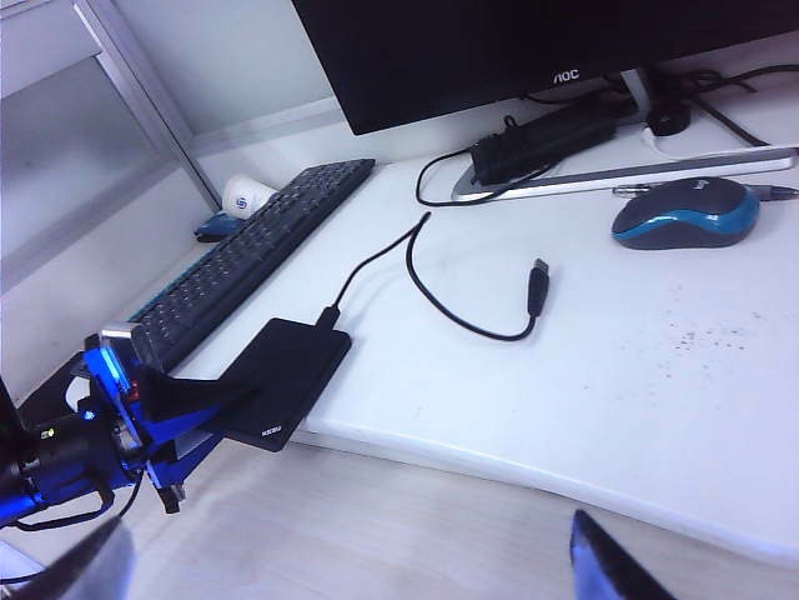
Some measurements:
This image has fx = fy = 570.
Edge to edge, the blue-black mouse spans 5.1 centimeters.
The depth of the blue-black mouse is 39.1 centimeters.
Judging by eye, the black keyboard is 63.0 centimeters from the camera.
The monitor at 403,61 and the black keyboard at 197,300 are 34.0 centimeters apart.
